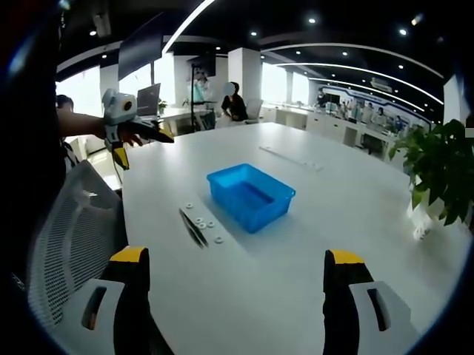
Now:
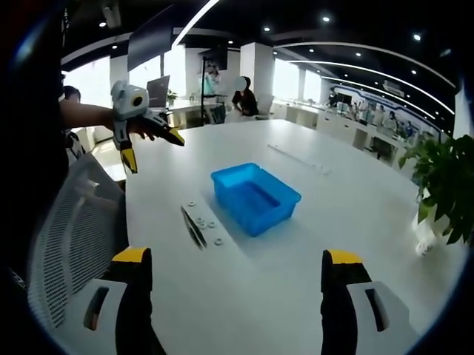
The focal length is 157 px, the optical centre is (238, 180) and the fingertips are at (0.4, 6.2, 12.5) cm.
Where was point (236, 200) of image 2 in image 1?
[233, 199]
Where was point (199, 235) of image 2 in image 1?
[199, 235]
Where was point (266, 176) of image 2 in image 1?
[260, 175]
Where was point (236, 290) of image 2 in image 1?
[239, 285]
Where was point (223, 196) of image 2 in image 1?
[220, 196]
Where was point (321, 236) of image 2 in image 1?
[317, 230]
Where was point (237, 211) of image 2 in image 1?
[234, 209]
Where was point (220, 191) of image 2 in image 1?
[217, 191]
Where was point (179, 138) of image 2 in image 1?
[170, 137]
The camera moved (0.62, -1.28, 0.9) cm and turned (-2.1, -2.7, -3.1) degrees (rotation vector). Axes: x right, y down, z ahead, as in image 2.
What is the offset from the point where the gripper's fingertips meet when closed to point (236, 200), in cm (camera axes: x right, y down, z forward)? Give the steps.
In image 1: (233, 199)
Lens distortion: small
With the camera's turn undone = (233, 199) rotated by (2.1, 2.7, 3.1) degrees = (240, 193)
Parallax in y = 193 - 200 = -7 px, too small to triangulate
Depth ~ 27.6 cm
Right of the camera = (x - centre x) * depth / focal length = (236 - 238) * 27.6 / 157 = -0.4 cm
Down from the camera = (y - centre y) * depth / focal length = (200 - 180) * 27.6 / 157 = 3.5 cm
Offset = (right, down, depth) - fingertips = (-0.4, 3.5, 27.6) - (0.4, 6.2, 12.5) = (-0.8, -2.7, 15.1) cm
Is that point where the fingertips would close? no
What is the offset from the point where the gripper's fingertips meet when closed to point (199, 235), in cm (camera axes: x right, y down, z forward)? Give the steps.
In image 1: (199, 235)
Lens distortion: small
With the camera's turn undone = (199, 235) rotated by (2.1, 2.7, 3.1) degrees = (204, 226)
Parallax in y = 226 - 235 = -9 px, too small to triangulate
Depth ~ 26.4 cm
Right of the camera ~ -7.1 cm
Down from the camera ~ 10.0 cm
Offset = (right, down, depth) - fingertips = (-7.1, 10.0, 26.4) - (0.4, 6.2, 12.5) = (-7.5, 3.8, 13.9) cm
Is that point where the fingertips would close? no
